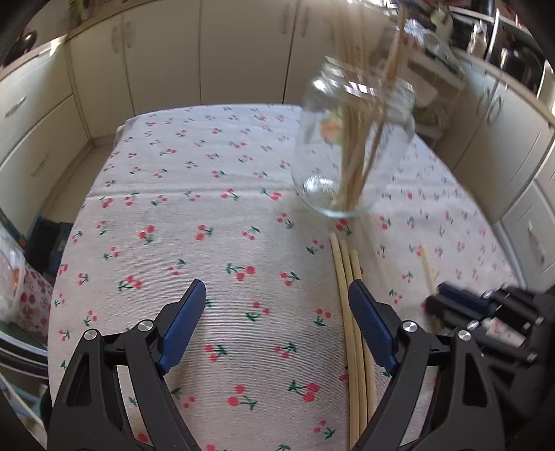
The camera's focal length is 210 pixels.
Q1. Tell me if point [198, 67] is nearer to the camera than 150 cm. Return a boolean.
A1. true

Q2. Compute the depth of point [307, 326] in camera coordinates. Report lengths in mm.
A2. I'd say 121 mm.

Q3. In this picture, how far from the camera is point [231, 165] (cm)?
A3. Maybe 20.5 cm.

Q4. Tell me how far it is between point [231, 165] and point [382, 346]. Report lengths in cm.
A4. approx 19.5 cm

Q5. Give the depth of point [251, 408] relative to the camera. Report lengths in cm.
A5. Somewhere near 8.6 cm.

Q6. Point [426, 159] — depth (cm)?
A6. Somewhere near 27.6 cm.

